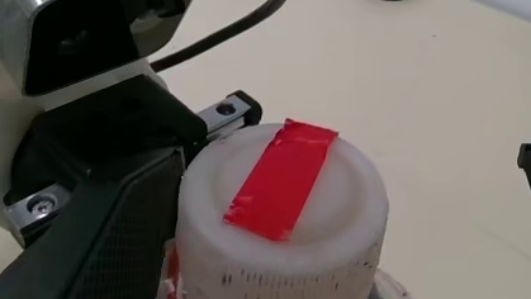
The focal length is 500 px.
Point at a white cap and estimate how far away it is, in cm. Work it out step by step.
Pixel: (281, 295)
Edges: (179, 218), (378, 258)
Span in pixels = sqrt((378 - 179)^2 + (258 - 218)^2) = 203 px
Actual span ≈ 3.8 cm
Distance from the camera = focal length * actual span / span in pixels = 500 * 3.8 / 203 = 9.4 cm
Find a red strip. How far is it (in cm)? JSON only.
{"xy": [268, 204], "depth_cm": 9.3}
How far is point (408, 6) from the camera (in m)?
0.629
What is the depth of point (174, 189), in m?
0.095
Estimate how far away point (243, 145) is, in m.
0.110
